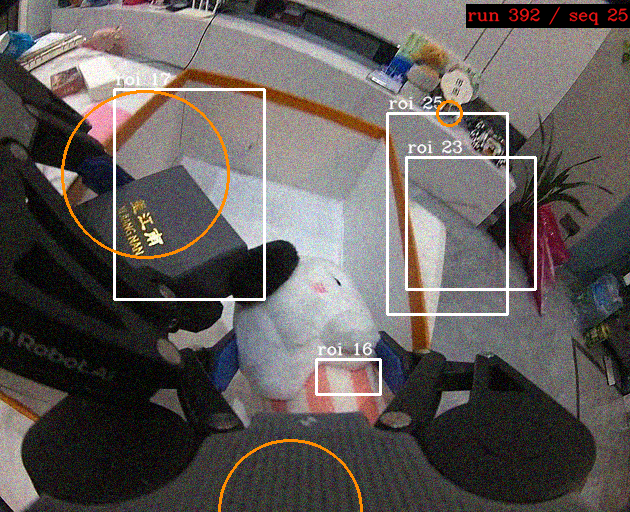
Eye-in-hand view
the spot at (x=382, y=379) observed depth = 11.4 cm
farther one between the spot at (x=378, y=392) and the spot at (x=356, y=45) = The spot at (x=356, y=45)
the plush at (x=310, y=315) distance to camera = 11.2 cm
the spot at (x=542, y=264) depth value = 112.5 cm
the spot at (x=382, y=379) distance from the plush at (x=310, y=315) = 4.1 cm
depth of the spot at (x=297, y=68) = 107.6 cm
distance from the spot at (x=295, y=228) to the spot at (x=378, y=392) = 22.4 cm
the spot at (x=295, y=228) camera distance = 31.1 cm
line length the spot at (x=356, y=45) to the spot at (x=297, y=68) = 61.5 cm
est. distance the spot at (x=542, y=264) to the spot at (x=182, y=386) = 158.5 cm
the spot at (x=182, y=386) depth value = 6.9 cm
